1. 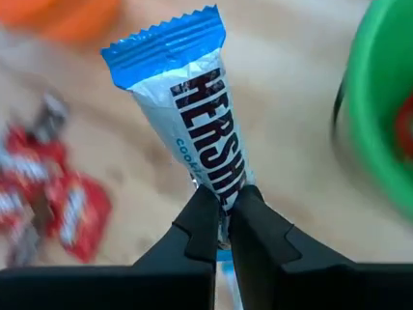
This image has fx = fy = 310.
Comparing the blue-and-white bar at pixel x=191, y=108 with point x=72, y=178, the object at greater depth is point x=72, y=178.
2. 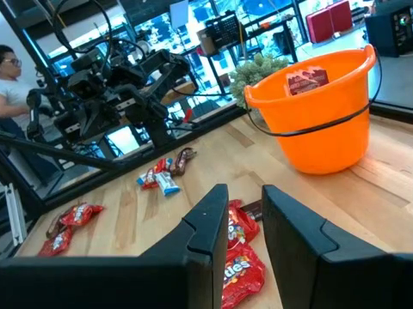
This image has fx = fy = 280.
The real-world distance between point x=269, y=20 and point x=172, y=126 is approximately 3366 mm.
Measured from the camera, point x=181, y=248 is 61 mm away.
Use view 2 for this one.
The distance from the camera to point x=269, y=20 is 3568 mm.
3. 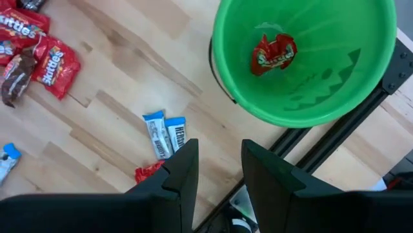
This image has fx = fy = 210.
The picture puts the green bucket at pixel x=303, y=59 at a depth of 313 mm.
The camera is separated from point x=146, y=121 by 340 mm.
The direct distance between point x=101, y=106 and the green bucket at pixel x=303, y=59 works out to 329 mm.
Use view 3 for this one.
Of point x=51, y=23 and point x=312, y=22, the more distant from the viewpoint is point x=51, y=23.
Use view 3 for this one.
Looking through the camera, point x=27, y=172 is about 370 mm away.
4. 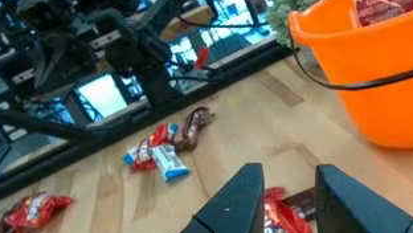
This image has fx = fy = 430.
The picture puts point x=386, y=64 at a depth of 311 mm.
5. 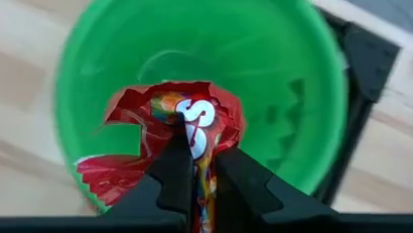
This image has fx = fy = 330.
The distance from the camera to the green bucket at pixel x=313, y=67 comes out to 215 mm.
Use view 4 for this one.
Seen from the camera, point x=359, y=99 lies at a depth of 353 mm.
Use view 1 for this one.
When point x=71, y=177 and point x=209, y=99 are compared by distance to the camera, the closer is point x=209, y=99.
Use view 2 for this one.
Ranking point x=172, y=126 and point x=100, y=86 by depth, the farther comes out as point x=172, y=126.
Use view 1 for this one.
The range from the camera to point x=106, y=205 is 317 mm.
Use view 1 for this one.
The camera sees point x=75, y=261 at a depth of 329 mm.
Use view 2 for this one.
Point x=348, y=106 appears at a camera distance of 308 mm.
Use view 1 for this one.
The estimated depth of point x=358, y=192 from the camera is 275 mm.
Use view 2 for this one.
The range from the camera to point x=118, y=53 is 672 mm.
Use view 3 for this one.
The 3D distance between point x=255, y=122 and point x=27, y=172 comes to 412 mm.
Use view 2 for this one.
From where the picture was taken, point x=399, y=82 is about 2626 mm away.
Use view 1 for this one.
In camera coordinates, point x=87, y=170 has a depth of 330 mm.
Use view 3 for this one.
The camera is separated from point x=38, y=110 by 349 mm.
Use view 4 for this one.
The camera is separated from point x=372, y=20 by 434 mm.
